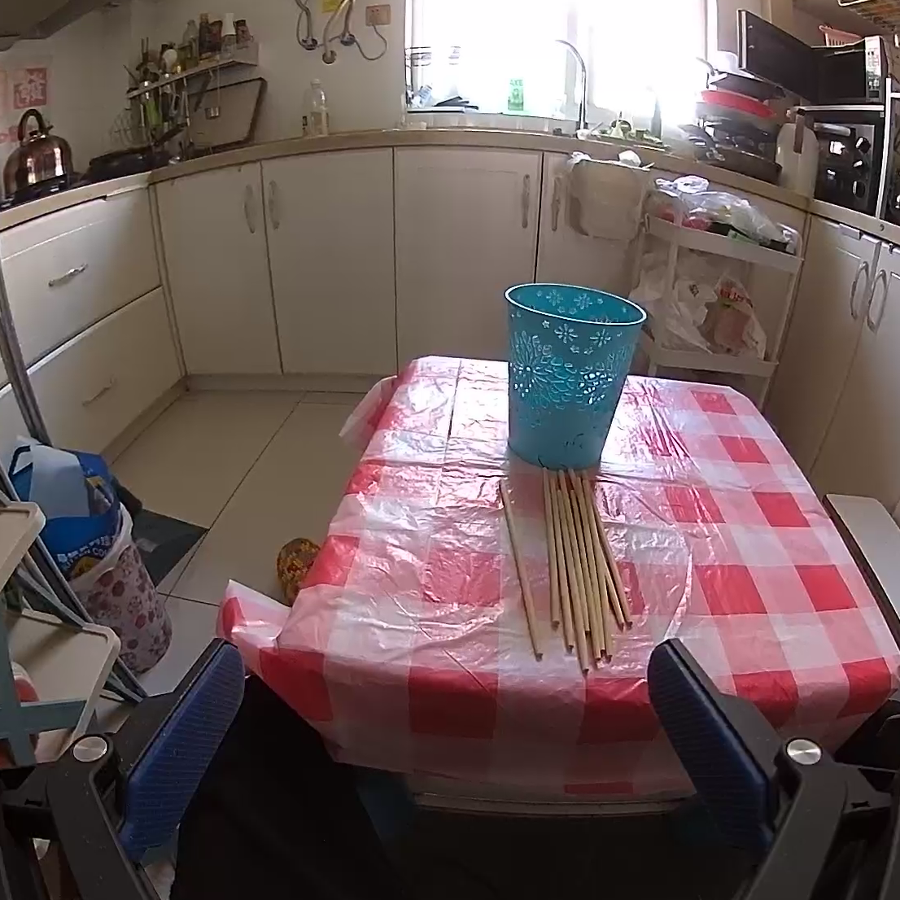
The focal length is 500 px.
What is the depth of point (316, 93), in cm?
126.3
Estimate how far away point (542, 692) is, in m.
0.295
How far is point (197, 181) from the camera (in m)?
1.090
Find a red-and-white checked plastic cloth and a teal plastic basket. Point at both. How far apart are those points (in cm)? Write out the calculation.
Red-and-white checked plastic cloth: pixel (403, 648), depth ≈ 31.7 cm
Teal plastic basket: pixel (570, 335), depth ≈ 39.3 cm
Offset in the image plane ≈ 26.9 cm
Depth offset = 39.3 - 31.7 = 7.6 cm
Straight-line distance = √(offset in the image plane² + depth offset²) = √(26.9² + 7.6²) = 28.0 cm
